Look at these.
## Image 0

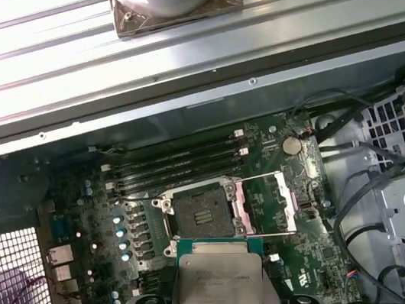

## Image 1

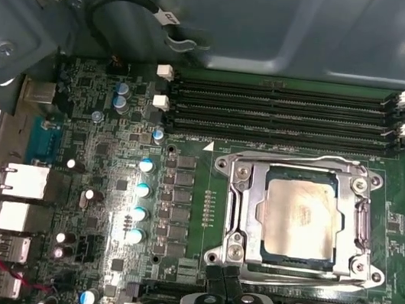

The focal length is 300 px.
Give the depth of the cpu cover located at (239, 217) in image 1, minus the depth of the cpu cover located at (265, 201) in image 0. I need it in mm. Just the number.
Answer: -158
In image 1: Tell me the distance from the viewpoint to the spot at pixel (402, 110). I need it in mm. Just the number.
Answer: 180
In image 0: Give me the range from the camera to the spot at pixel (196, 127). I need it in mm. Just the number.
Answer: 320
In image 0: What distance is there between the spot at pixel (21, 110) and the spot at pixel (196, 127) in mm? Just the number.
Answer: 224
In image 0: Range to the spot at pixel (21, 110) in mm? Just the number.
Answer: 372
